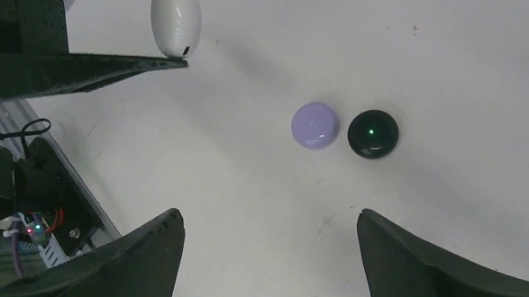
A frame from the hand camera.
The forward distance from the fingertips along the gripper's axis to the white earbud at 176,8 is 12.9 cm.
Aligning the TCP with the white earbud at 176,8 requires a shift to the left.
